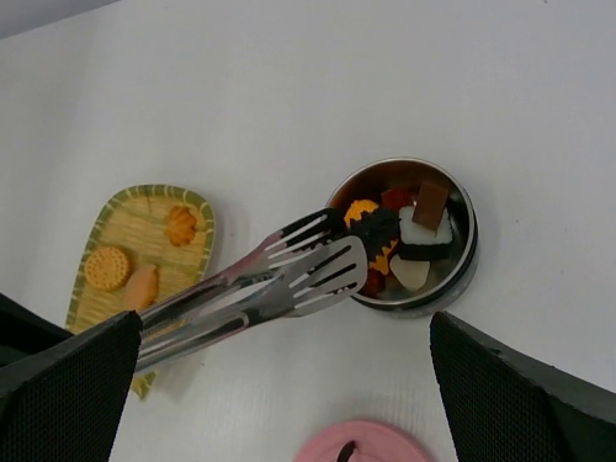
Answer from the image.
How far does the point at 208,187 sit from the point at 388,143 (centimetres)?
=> 20.2
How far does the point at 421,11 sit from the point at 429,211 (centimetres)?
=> 25.2
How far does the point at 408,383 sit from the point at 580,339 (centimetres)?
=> 12.9
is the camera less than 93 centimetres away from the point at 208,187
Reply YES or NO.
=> YES.
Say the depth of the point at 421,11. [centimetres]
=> 50.5
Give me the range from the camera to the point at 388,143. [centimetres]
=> 46.4
